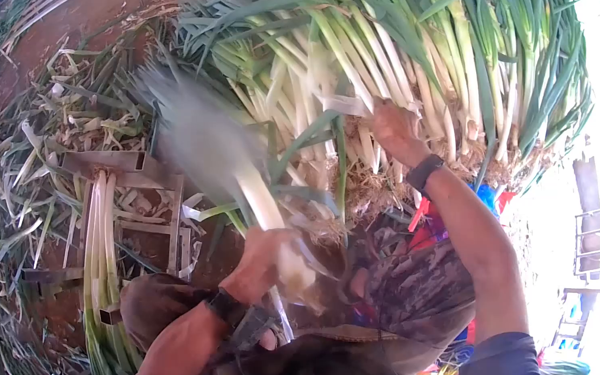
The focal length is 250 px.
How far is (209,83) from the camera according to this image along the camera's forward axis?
71.6 cm

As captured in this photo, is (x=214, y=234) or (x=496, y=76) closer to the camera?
(x=496, y=76)

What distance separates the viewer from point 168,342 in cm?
24.5

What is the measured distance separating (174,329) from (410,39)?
73.9cm

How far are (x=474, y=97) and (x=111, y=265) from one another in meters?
1.028

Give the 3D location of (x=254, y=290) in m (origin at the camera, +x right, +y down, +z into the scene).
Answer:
(-0.064, 0.146, 0.325)

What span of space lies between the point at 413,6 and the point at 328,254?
754 millimetres

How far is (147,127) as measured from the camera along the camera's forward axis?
723 millimetres

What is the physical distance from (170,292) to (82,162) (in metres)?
0.543

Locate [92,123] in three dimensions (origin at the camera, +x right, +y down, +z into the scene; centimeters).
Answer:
(-75.9, -22.0, 64.4)

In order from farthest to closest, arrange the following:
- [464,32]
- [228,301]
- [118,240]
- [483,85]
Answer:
1. [118,240]
2. [483,85]
3. [464,32]
4. [228,301]

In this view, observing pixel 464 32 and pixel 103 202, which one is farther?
pixel 103 202

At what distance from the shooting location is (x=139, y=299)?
27.2cm

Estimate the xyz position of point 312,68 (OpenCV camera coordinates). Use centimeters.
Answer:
(3.0, -27.5, 52.7)

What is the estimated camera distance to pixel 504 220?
888mm

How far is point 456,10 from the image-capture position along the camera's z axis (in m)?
0.408

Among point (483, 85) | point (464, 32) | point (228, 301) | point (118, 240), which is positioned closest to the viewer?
point (228, 301)

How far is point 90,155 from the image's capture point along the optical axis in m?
0.539

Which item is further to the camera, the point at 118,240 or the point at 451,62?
the point at 118,240

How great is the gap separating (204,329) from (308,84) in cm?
53.4

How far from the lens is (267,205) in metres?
0.438

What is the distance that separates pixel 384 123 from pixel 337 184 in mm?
214

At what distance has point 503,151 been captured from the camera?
53.1 cm
